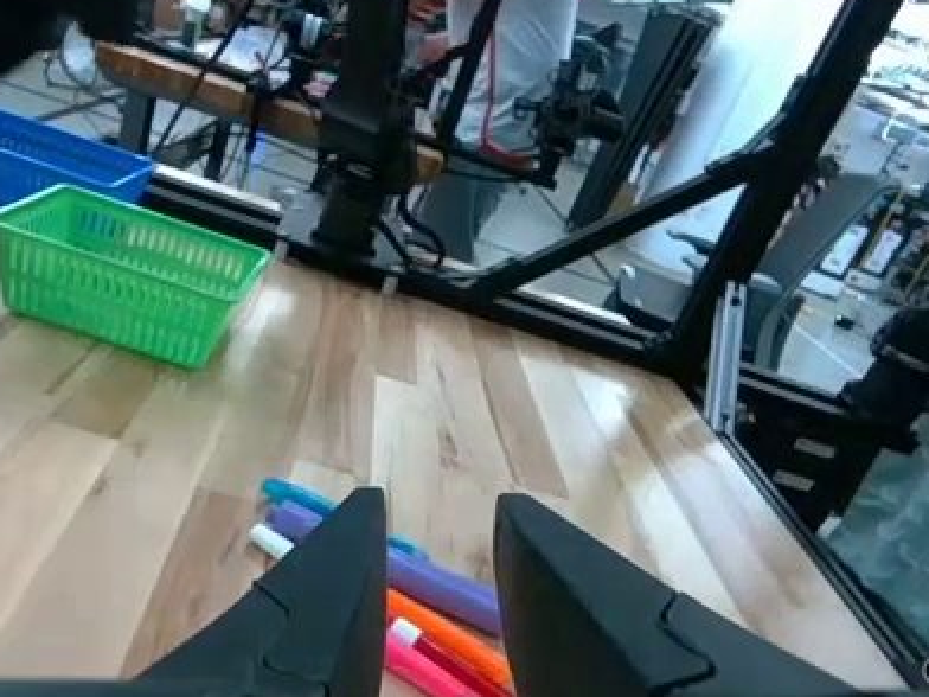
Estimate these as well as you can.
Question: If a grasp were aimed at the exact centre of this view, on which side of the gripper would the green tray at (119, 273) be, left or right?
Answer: left

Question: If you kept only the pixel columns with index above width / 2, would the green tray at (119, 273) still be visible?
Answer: no

